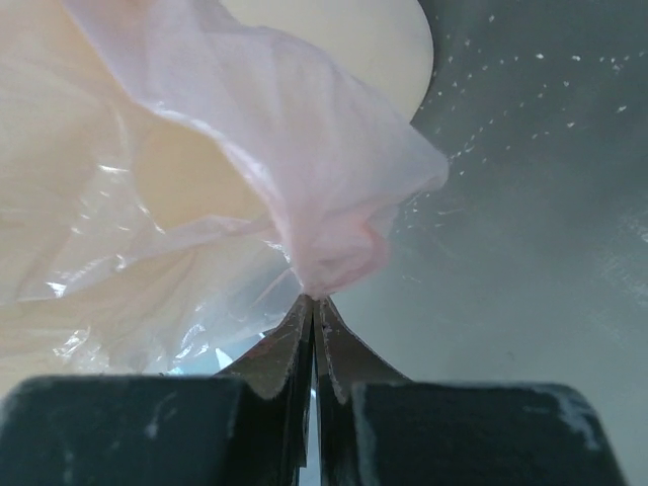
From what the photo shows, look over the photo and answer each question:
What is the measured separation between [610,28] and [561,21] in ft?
0.065

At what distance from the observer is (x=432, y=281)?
28.9 centimetres

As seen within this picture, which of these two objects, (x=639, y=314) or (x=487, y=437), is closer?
(x=487, y=437)

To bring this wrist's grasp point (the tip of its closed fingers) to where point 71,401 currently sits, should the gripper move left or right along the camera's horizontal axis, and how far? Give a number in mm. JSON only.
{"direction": "left", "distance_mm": 17}

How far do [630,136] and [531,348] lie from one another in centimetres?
14.1

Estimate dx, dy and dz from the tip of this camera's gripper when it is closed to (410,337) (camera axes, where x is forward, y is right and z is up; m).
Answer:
(0.178, 0.075, -0.055)

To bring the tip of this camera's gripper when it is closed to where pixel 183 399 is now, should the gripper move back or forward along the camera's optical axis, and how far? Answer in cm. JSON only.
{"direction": "back", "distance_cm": 11.7}

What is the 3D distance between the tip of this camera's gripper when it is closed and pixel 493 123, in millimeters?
148

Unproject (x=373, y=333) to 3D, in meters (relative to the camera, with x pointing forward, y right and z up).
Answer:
(0.356, 0.044, -0.078)

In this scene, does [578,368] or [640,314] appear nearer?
[640,314]

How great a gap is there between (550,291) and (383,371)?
0.197 metres

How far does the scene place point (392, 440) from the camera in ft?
0.100

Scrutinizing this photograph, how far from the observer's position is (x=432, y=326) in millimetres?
306

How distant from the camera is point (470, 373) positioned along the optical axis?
0.299 metres

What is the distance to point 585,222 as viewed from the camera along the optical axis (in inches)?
8.11

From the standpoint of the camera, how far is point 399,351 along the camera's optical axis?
0.343 metres

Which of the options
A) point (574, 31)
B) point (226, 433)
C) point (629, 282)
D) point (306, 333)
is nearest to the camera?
point (226, 433)

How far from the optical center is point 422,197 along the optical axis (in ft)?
0.873

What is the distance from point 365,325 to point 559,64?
245 millimetres

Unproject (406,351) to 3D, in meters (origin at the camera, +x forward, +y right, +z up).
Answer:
(0.337, 0.070, -0.090)

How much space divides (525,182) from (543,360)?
0.390 ft

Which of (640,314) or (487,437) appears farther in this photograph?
(640,314)

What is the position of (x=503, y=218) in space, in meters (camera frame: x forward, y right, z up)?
(0.235, 0.107, 0.017)

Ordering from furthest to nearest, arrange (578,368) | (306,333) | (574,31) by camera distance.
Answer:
(578,368) → (574,31) → (306,333)

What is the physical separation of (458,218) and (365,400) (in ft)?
0.784

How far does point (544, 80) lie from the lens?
19.3cm

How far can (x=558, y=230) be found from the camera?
0.711 ft
